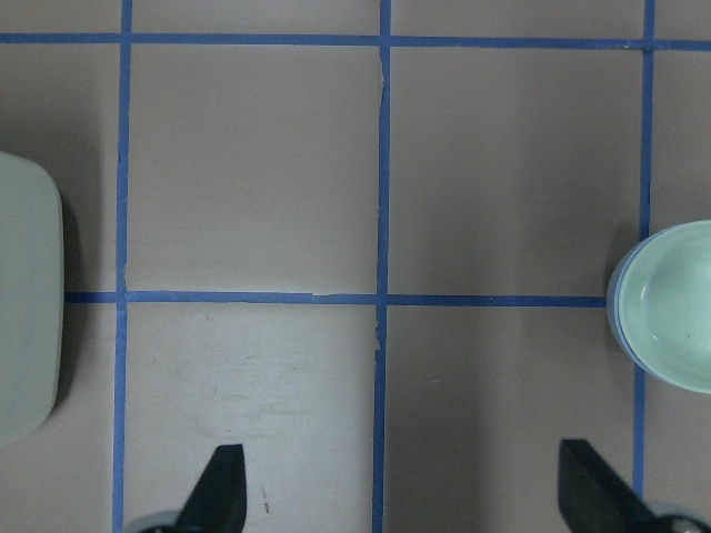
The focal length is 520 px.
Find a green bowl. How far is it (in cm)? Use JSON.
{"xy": [660, 283], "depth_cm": 46.6}
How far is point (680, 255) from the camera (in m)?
0.46
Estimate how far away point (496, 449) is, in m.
0.48
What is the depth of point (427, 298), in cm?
47.8
